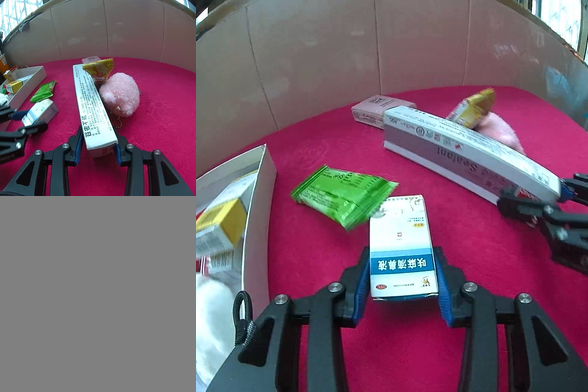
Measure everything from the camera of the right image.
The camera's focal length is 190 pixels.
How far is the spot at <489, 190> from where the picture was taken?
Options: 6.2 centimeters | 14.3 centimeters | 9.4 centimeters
14.3 centimeters
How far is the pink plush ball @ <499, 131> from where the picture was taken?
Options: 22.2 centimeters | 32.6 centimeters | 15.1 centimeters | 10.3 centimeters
15.1 centimeters
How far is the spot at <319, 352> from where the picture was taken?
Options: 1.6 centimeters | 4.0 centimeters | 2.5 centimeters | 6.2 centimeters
4.0 centimeters
